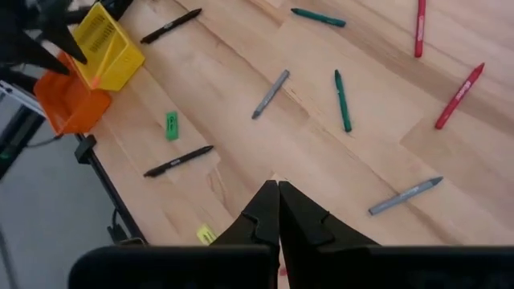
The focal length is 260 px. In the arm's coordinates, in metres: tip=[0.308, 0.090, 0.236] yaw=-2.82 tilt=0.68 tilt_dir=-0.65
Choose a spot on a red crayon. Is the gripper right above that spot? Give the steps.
Red crayon: pixel (475, 75)
Spot straight below the gripper: (343, 194)
Gap right in the picture ≈ 0.153 m
Gap up in the picture ≈ 0.134 m
Picture right, in the arm's axes = (cos(yaw), sin(yaw)) = (cos(-2.82), sin(-2.82)) = (-0.949, -0.316)
Picture up, in the arm's axes = (-sin(yaw), cos(yaw)) = (0.316, -0.949)
Move = gap right × picture right + gap up × picture up = 0.153 × (-0.949, -0.316) + 0.134 × (0.316, -0.949) = (-0.103, -0.176) m
Target = tip + move = (0.308, 0.090) + (-0.103, -0.176) = (0.205, -0.086) m
Distance to move = √((-0.103)² + (-0.176)²) = 0.204 m
Lined up (within 0.02 m)? 0.204 ≥ 0.02, so no
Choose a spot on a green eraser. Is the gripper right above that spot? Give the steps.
Green eraser: pixel (172, 116)
Spot straight below the gripper: (343, 194)
Gap right in the picture ≈ -0.278 m
Gap up in the picture ≈ 0.133 m
Picture right, in the arm's axes = (cos(yaw), sin(yaw)) = (cos(-2.82), sin(-2.82)) = (-0.949, -0.316)
Picture up, in the arm's axes = (-sin(yaw), cos(yaw)) = (0.316, -0.949)
Move = gap right × picture right + gap up × picture up = -0.278 × (-0.949, -0.316) + 0.133 × (0.316, -0.949) = (0.306, -0.038) m
Target = tip + move = (0.308, 0.090) + (0.306, -0.038) = (0.614, 0.052) m
Distance to move = √(0.306² + (-0.038)²) = 0.308 m
Lined up (within 0.02 m)? 0.308 ≥ 0.02, so no
